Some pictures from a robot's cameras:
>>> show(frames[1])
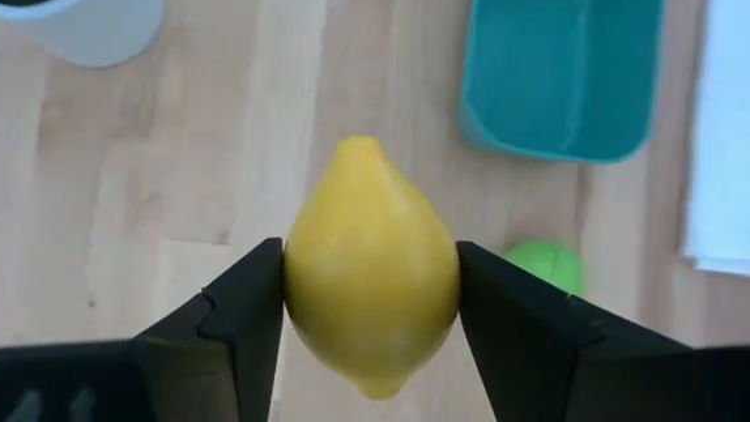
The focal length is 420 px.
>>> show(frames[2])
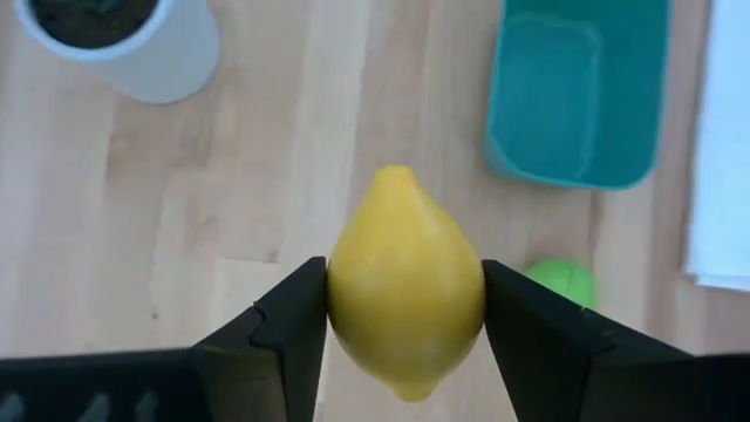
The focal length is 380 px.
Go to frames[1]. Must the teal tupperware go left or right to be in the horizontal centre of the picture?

left

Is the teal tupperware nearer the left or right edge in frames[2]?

right

